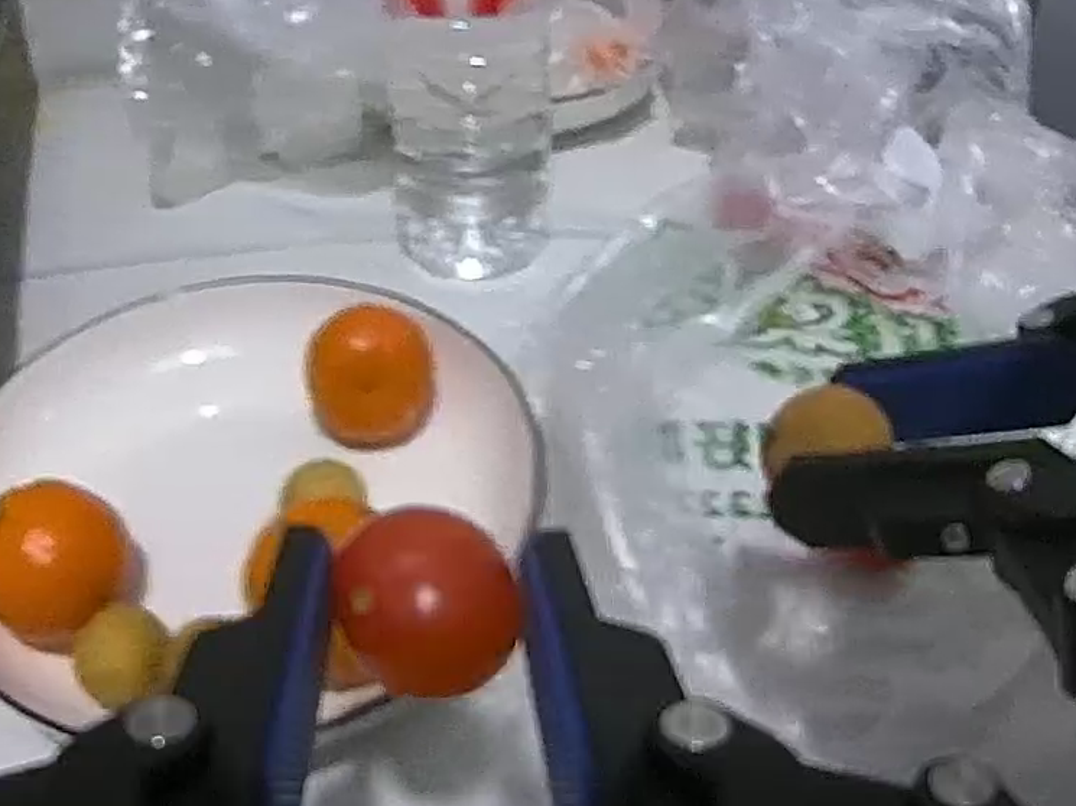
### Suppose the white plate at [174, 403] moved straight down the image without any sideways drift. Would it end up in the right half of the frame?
No

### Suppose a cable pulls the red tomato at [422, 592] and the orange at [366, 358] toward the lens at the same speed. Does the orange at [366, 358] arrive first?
No

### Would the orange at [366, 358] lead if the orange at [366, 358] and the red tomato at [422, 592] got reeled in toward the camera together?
No

